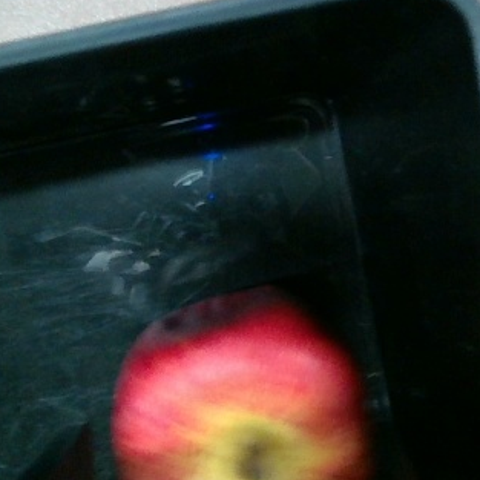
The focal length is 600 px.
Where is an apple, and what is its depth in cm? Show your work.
Pixel: (241, 431)
Edges: (116, 457), (363, 412)
Size in the image = sqrt((363 - 116)^2 + (457 - 412)^2) = 251 px
Actual size ≈ 5.7 cm
Depth = focal length * actual size / size in the image = 600 * 5.7 / 251 = 13.6 cm
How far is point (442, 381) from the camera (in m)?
0.148
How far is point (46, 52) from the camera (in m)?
0.090
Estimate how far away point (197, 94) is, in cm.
14.7
